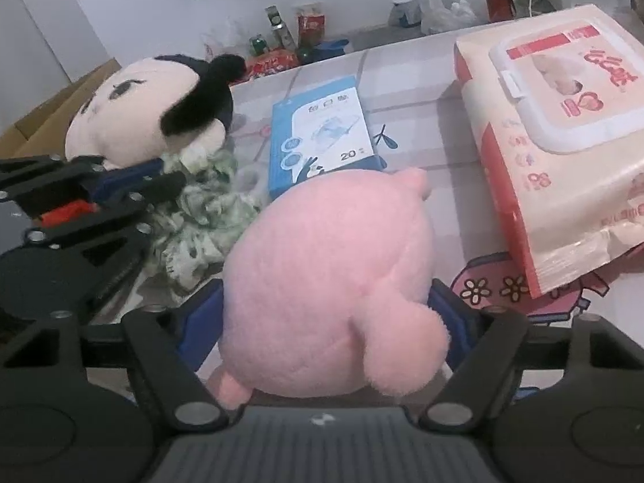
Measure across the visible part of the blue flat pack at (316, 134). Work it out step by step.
Actual size ≈ 7.1 cm
Opposite edges: (270, 151), (364, 117)
Apparent size = √((364 − 270)² + (151 − 117)²) = 100 px
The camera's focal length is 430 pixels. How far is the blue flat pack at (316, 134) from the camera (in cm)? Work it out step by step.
Depth = focal length × actual size / apparent size = 430 × 7.1 / 100 = 30.5 cm
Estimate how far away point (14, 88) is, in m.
1.276
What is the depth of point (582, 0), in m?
1.134
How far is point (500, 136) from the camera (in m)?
0.187
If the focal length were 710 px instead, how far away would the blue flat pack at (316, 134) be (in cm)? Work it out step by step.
Depth = focal length × actual size / apparent size = 710 × 7.1 / 100 = 50.4 cm
